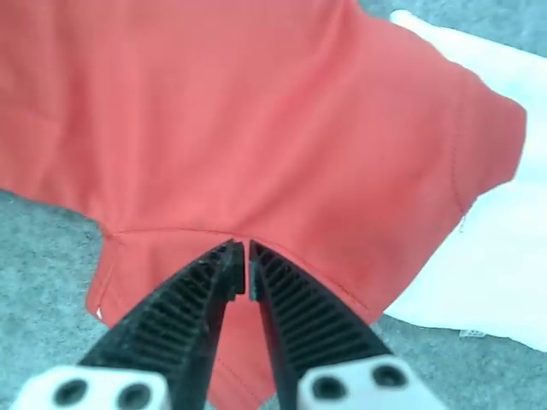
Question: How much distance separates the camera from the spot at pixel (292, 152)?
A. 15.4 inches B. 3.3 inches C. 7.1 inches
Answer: C

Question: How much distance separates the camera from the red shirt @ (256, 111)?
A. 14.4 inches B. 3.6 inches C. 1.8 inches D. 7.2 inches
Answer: D

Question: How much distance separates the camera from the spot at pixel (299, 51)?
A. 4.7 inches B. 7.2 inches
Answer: B

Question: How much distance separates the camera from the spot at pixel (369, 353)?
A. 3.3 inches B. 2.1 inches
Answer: A

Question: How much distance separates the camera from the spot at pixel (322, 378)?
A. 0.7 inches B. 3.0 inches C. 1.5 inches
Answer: B

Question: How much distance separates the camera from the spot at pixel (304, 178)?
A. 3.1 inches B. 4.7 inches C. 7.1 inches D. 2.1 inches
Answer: C

